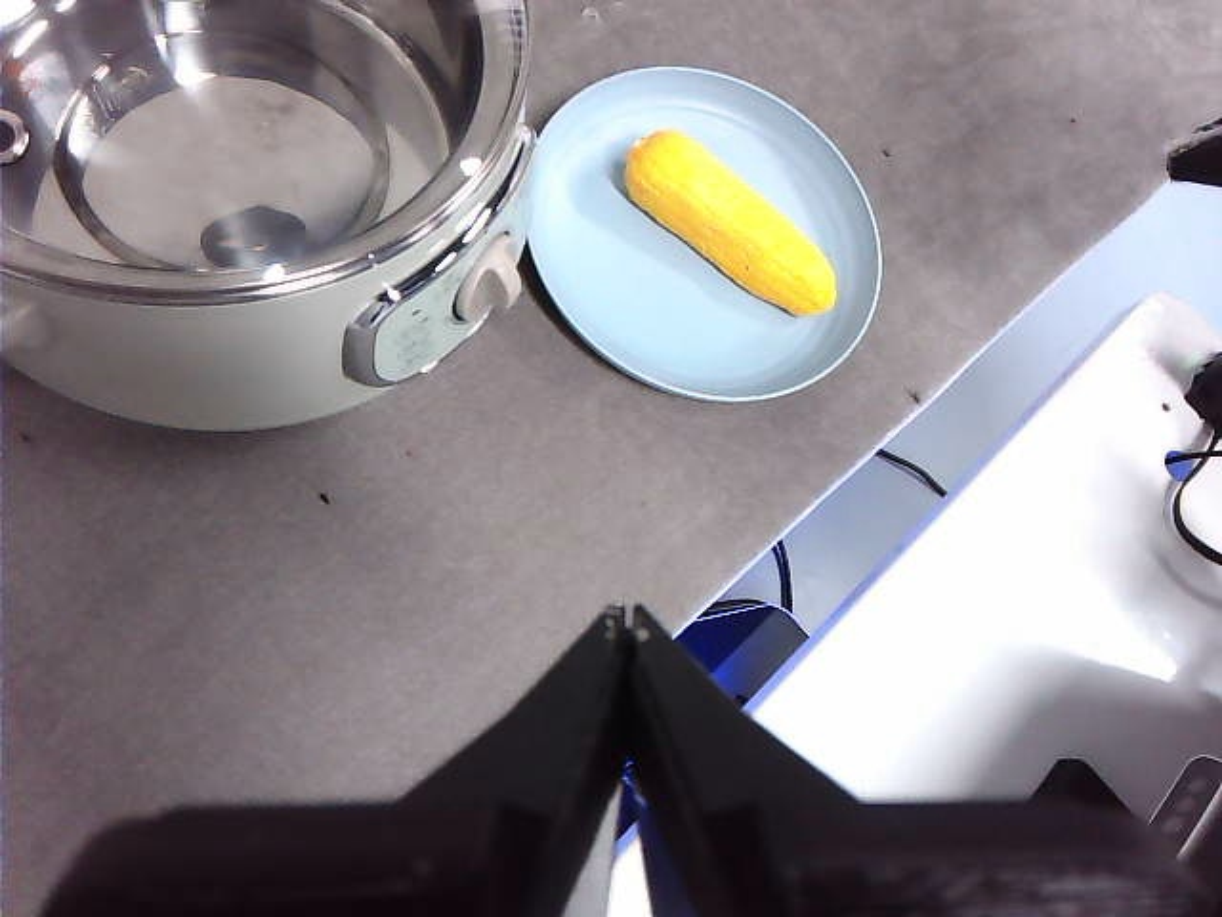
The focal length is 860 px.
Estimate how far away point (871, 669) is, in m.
0.420
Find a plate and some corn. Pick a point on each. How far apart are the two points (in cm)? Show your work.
Plate: at (663, 316), depth ≈ 45.2 cm
Corn: at (676, 180), depth ≈ 44.9 cm
Difference across the image ≈ 7.0 cm
Depth difference = 45.2 − 44.9 = 0.3 cm
Total distance = √(difference across the image² + depth difference²) = √(7.0² + 0.3²) = 7.0 cm
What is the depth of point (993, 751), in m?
0.422
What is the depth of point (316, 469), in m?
0.390
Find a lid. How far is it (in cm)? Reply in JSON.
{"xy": [205, 151], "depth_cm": 39.8}
